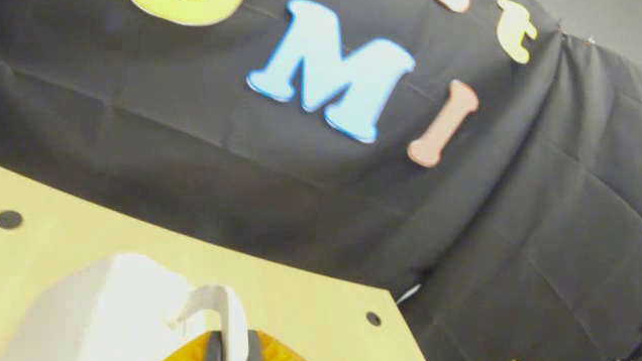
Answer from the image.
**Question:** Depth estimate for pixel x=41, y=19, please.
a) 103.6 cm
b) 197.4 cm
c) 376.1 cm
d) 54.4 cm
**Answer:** d) 54.4 cm

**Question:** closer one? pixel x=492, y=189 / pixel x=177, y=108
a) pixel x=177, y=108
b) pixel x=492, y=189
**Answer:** a) pixel x=177, y=108

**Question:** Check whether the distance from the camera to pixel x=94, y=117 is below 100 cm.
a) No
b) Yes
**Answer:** b) Yes

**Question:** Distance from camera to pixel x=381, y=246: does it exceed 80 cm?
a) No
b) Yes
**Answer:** b) Yes

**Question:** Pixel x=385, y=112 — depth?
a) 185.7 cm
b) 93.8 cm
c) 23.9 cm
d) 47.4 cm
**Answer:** b) 93.8 cm

